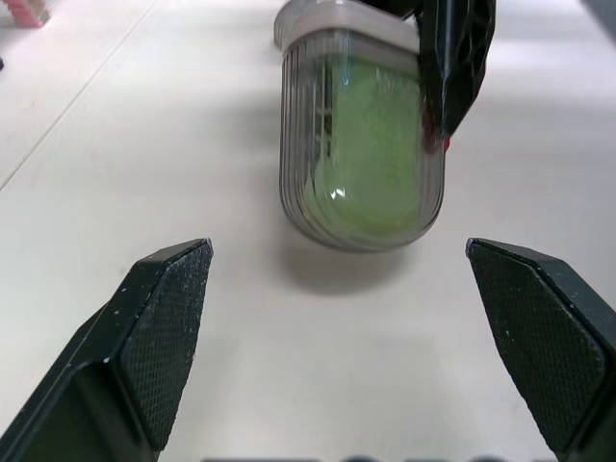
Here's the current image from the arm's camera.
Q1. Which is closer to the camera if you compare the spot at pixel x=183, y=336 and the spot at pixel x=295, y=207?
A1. The spot at pixel x=183, y=336

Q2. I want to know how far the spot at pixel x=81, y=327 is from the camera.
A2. 6.2 centimeters

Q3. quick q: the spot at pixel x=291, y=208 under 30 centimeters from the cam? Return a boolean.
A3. True

